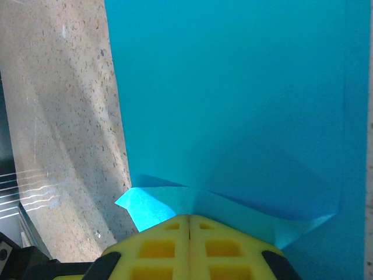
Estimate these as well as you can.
Could you estimate how far the spot at pixel 11,147 is from the camera (m)?
approx. 0.571 m

hey which is further back, the spot at pixel 333,119 or the spot at pixel 206,31
the spot at pixel 206,31

Which is closer to where the photo was taken from, the paper at pixel 233,99 or the spot at pixel 132,85?
the paper at pixel 233,99

Quick one: depth of the spot at pixel 43,113 (m)?
approx. 0.266 m

Give me the range from the camera to the spot at pixel 73,218. [m]
approx. 0.232 m

How much distance separates the camera from the spot at pixel 270,190 (m)?
approx. 0.068 m

Next, the distance between the spot at pixel 206,31 and the spot at pixel 270,190. [m]
approx. 0.055 m

